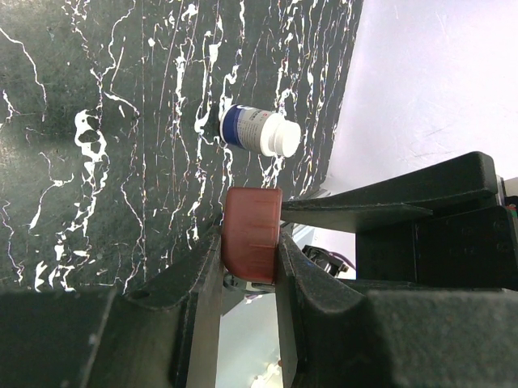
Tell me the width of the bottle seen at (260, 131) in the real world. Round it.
Roughly 5 centimetres.

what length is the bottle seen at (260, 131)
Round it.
Roughly 9 centimetres.

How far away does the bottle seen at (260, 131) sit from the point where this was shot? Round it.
Roughly 35 centimetres.

